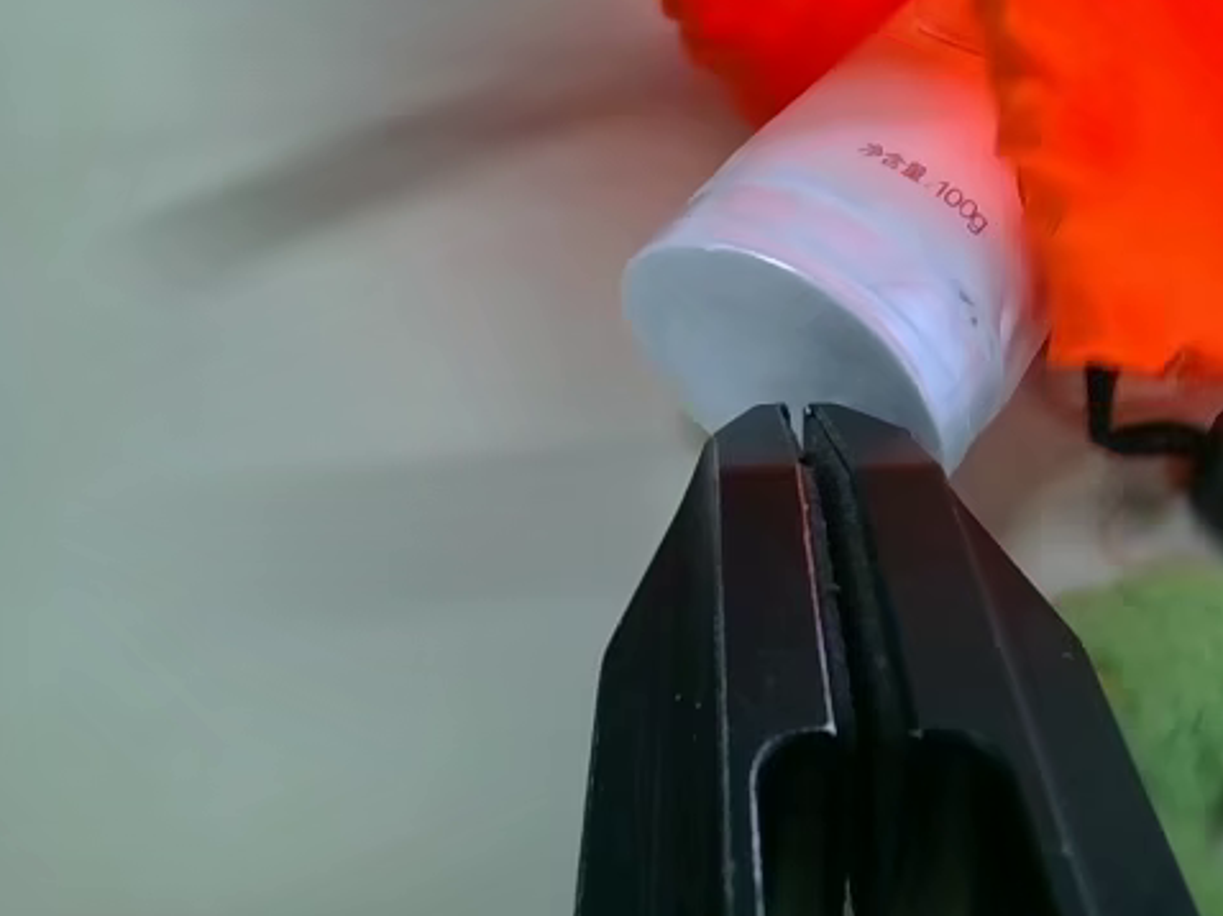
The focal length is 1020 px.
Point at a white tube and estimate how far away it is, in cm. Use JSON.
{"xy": [848, 262], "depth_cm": 10.2}
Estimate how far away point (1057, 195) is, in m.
0.113
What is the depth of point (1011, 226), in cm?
11.3
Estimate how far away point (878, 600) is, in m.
0.065
